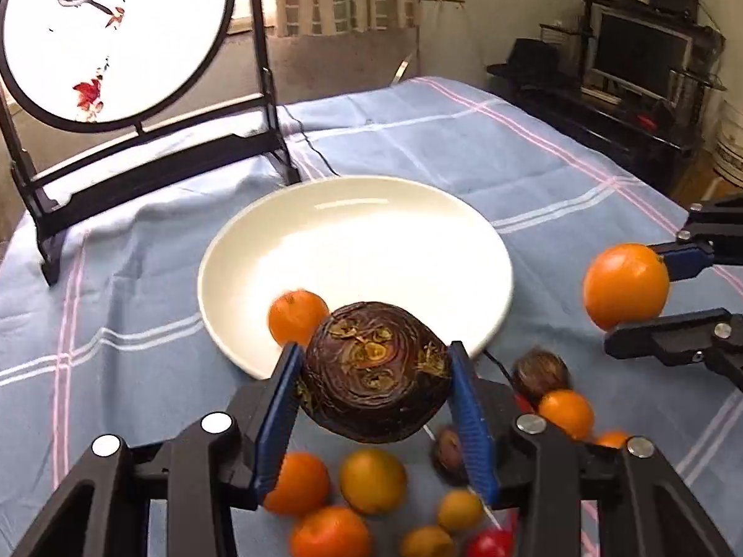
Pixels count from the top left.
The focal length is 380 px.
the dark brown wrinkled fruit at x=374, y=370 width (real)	0.04 meters.
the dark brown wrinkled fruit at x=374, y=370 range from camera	0.10 meters.
